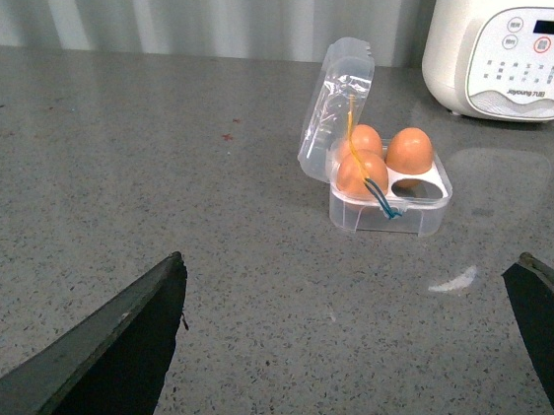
right shift needed to reach the box at x=390, y=209?
Options: Yes | No
Answer: Yes
Find the distance between the box at x=390, y=209 and the camera.
Options: 8.7 centimetres | 16.1 centimetres | 30.1 centimetres
Answer: 30.1 centimetres
